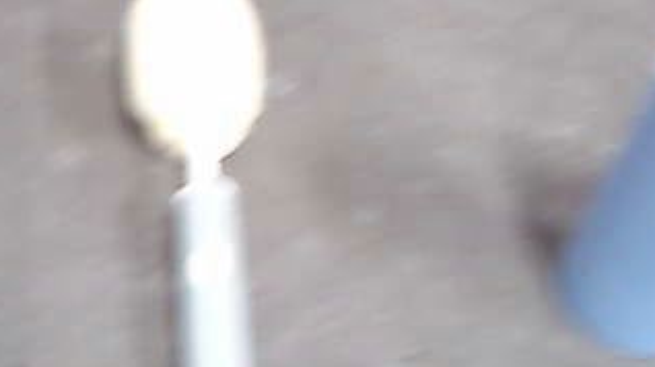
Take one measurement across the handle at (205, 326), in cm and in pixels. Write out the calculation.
Real size ~ 2.5 cm
Opposite edges: (177, 327), (249, 325)
Apparent size = sqrt((249 - 177)**2 + (327 - 325)**2) = 72 px
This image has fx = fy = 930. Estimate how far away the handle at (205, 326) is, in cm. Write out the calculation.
Depth = focal length * real size / apparent size = 930 * 2.5 / 72 = 32.3 cm
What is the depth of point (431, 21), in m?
0.555
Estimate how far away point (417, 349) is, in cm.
35.1
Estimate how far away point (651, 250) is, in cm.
34.7
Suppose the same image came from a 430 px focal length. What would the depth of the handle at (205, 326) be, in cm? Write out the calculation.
Depth = focal length * real size / apparent size = 430 * 2.5 / 72 = 14.9 cm
